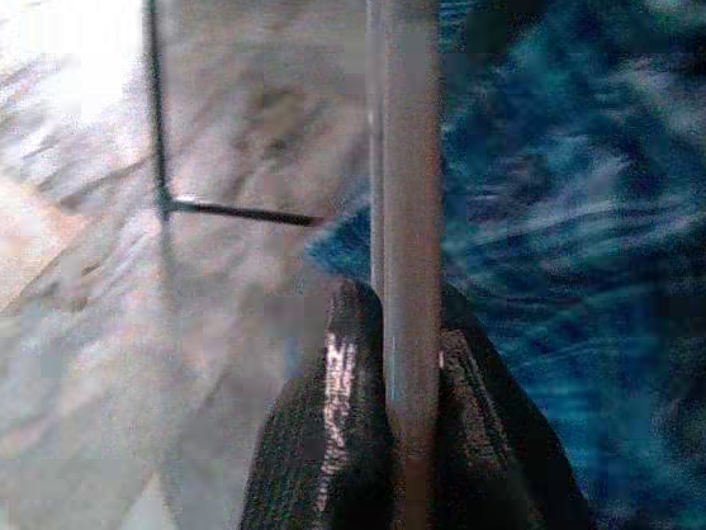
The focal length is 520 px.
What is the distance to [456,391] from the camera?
65 millimetres

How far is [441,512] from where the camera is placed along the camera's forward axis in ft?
0.205

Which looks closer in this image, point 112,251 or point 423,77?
point 423,77

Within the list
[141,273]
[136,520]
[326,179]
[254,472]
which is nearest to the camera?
[254,472]

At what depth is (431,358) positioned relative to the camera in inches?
2.60

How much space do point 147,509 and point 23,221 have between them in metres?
0.442

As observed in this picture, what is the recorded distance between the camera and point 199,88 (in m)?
0.897

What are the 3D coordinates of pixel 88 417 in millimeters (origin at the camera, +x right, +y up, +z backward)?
(-325, -188, -622)

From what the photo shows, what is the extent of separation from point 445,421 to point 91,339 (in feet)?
2.308

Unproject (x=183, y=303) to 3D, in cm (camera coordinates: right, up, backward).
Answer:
(-23.6, -5.4, -71.1)

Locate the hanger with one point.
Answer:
(403, 164)

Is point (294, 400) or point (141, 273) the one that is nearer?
point (294, 400)

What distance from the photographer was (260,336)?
2.324 feet

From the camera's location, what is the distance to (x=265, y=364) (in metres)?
0.691

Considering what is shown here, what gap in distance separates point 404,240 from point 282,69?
0.968m

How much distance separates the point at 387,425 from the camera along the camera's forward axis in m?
0.064

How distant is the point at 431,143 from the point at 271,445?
4.4 cm

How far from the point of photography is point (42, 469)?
0.588 meters
